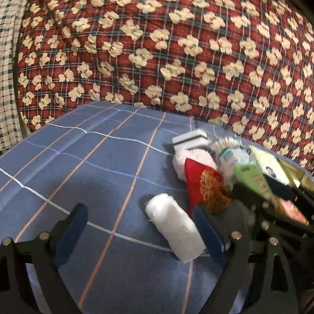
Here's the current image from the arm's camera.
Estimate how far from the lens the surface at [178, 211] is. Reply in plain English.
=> The distance between the lens and the surface at [178, 211] is 146 mm.
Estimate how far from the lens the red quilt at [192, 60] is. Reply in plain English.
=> The distance between the lens and the red quilt at [192, 60] is 384 mm.
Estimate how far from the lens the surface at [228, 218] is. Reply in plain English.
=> The distance between the lens and the surface at [228, 218] is 182 mm.
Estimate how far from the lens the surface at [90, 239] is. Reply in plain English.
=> The distance between the lens and the surface at [90, 239] is 122 mm.
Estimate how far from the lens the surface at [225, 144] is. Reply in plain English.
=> The distance between the lens and the surface at [225, 144] is 235 mm.
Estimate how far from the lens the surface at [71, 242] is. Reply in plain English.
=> The distance between the lens and the surface at [71, 242] is 67 mm.
